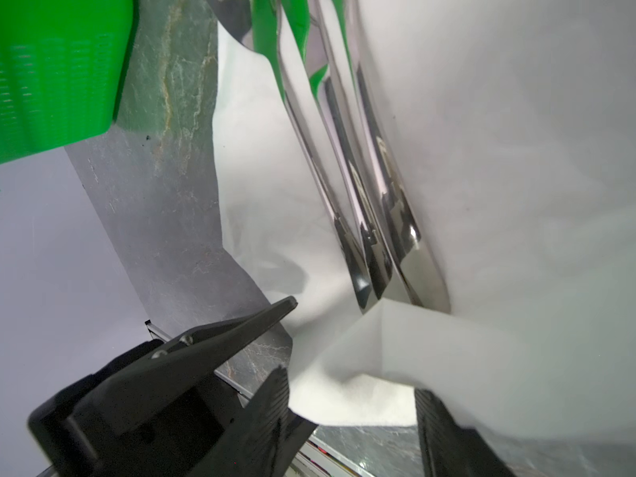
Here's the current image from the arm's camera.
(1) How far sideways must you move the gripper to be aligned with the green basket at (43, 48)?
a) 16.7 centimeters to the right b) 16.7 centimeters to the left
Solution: b
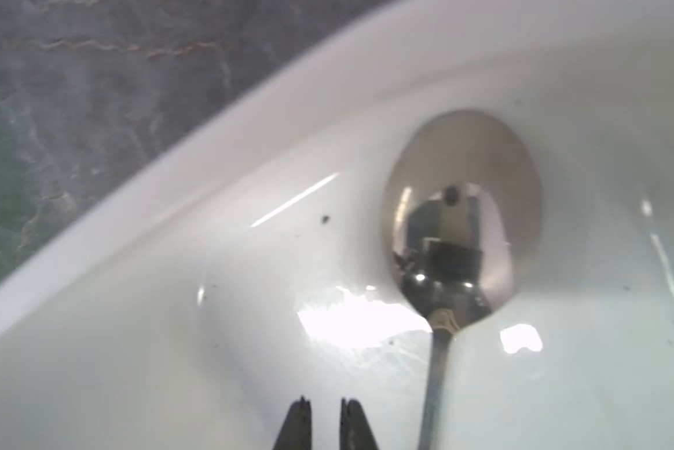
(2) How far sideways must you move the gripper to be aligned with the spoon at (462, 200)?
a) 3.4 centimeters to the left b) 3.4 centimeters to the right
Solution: b
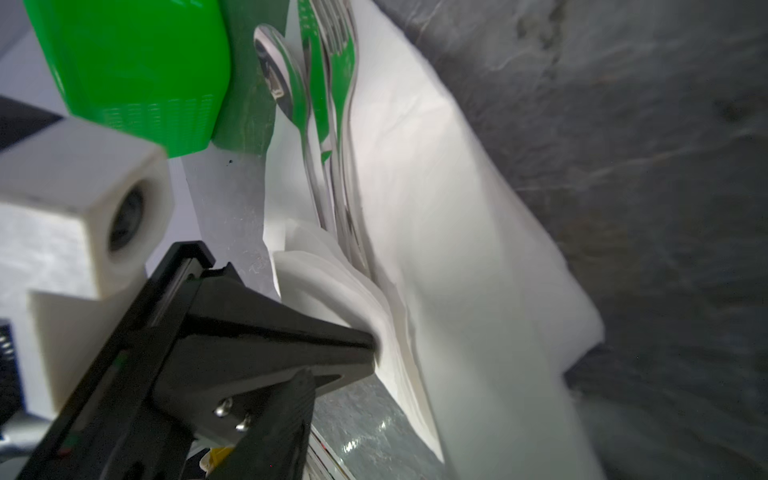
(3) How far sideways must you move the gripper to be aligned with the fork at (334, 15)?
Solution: 1.9 centimeters to the left
